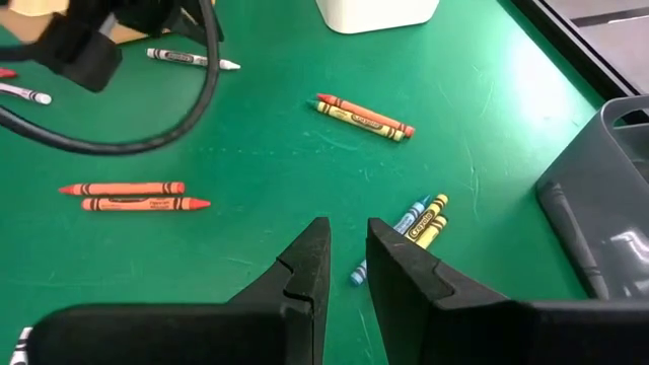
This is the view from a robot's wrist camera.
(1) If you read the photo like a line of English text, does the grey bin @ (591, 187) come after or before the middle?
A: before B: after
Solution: B
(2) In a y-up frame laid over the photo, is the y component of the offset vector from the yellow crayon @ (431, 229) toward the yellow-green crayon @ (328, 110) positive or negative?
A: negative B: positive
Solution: B
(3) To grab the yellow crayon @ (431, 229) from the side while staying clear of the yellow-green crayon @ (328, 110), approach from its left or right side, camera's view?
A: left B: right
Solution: B
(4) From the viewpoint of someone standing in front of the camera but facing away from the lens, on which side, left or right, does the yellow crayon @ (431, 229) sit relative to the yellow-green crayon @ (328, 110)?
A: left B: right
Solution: B
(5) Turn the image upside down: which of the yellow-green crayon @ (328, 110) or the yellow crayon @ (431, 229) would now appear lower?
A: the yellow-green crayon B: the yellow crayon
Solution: A
